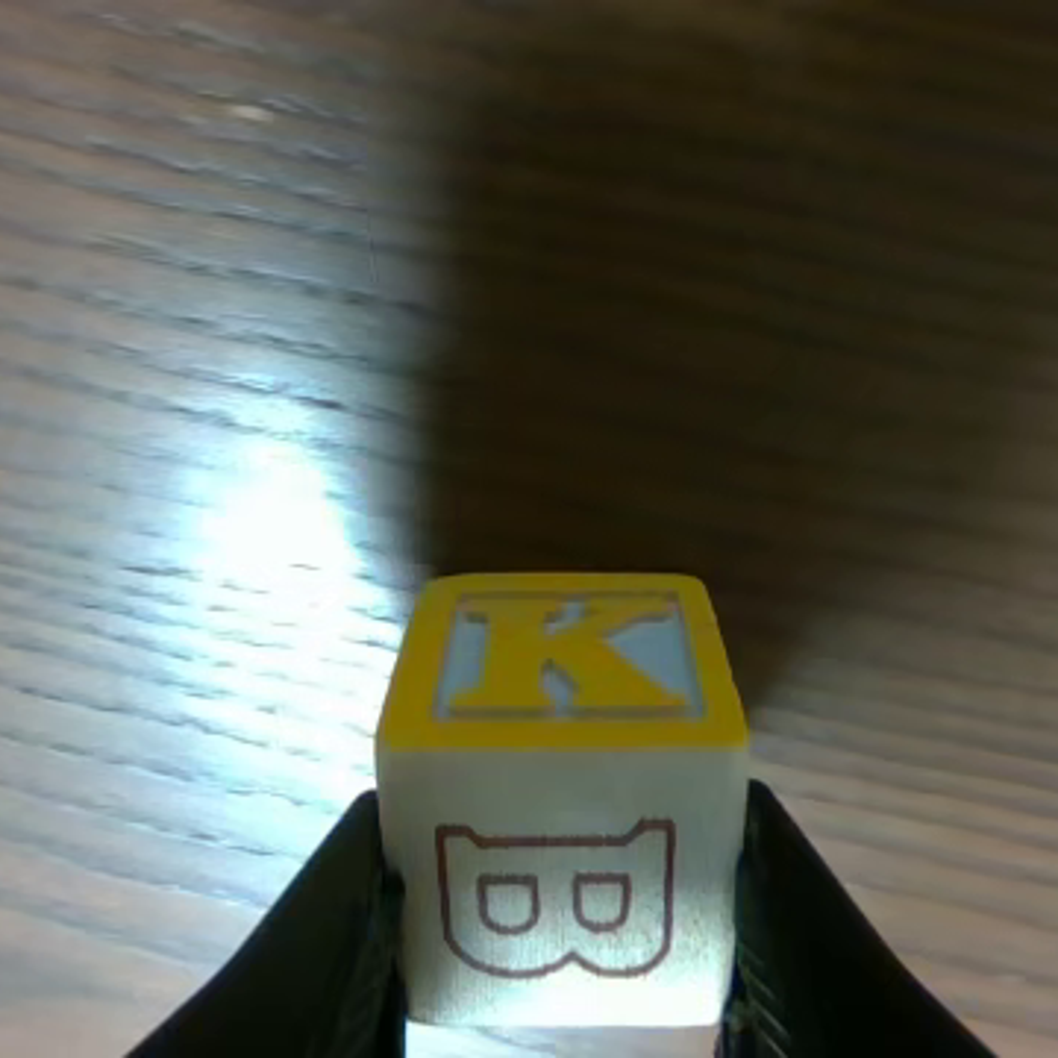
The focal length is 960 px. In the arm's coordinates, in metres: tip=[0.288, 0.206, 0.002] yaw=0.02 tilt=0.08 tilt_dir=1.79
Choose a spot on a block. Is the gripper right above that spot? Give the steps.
Block: pixel (565, 768)
Spot straight below the gripper: (544, 875)
Error right in the image: about 0.002 m
Error up in the image: about 0.023 m
Image right, in the arm's axes = (cos(yaw), sin(yaw)) = (cos(0.02), sin(0.02)) = (1.000, 0.020)
Image up, in the arm's axes = (-sin(yaw), cos(yaw)) = (-0.020, 1.000)
Move = error right * image right + error up * image up = 0.002 * (1.000, 0.020) + 0.023 * (-0.020, 1.000) = (0.002, 0.023) m
Goal = tip + move = (0.288, 0.206) + (0.002, 0.023) = (0.290, 0.229) m
Length of the move = sqrt(0.002^2 + 0.023^2) = 0.023 m
Lined up (within 0.02 m)? 0.023 >= 0.02, so no
